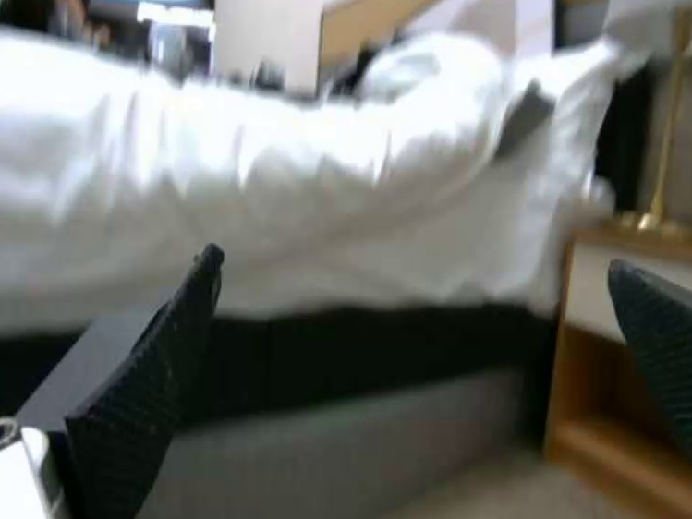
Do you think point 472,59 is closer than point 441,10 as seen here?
Yes

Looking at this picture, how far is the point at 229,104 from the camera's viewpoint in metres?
0.572

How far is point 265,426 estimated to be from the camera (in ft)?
2.113

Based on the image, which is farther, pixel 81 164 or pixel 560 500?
pixel 560 500

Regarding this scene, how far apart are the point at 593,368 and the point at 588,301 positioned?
222 millimetres

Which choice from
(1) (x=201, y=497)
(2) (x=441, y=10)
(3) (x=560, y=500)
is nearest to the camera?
(1) (x=201, y=497)

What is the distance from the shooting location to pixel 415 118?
28.54 inches

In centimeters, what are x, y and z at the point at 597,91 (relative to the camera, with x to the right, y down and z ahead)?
(60.7, -30.5, 104.9)

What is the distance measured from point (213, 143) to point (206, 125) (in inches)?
0.74

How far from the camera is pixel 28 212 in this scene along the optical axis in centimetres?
45.3

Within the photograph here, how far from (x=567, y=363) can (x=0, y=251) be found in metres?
1.027

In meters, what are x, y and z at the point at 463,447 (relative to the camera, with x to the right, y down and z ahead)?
(0.253, 0.305, 0.949)

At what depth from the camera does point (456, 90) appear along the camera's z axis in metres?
0.827

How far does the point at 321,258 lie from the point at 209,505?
0.297 meters

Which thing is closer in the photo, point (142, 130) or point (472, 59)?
point (142, 130)

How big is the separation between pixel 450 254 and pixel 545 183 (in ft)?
0.968

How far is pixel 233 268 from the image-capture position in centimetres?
58.3

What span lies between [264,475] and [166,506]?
128 millimetres

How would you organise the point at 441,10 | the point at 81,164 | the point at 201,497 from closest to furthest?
the point at 81,164, the point at 201,497, the point at 441,10

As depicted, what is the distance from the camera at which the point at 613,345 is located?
3.588 ft

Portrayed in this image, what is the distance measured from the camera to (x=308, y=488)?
0.691m

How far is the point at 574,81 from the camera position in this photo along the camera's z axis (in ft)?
3.455

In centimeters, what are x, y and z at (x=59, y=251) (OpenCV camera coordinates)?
(-28.6, -0.6, 47.1)
